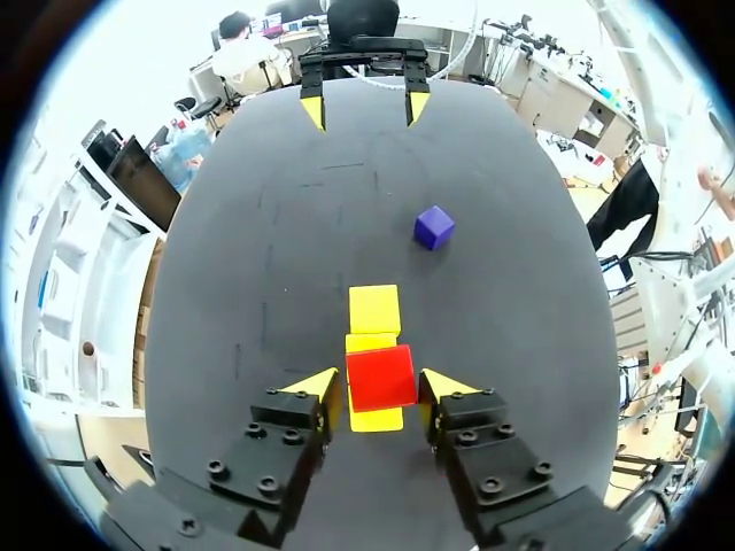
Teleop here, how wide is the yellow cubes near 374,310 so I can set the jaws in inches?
approx. 1.2 inches
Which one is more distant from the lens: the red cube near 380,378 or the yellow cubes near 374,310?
the yellow cubes
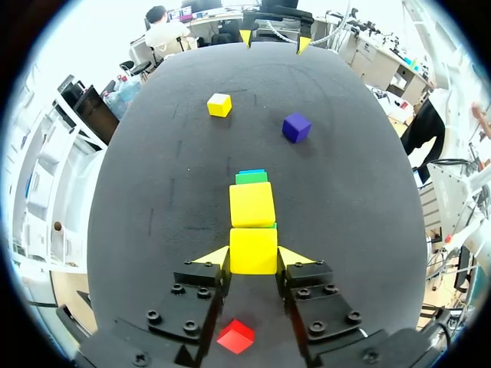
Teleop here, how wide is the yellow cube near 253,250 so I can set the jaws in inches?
approx. 1.3 inches
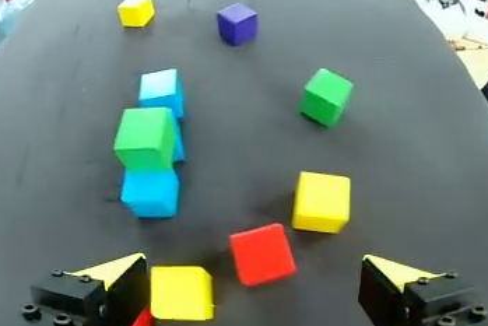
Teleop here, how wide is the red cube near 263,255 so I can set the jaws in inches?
approx. 1.3 inches
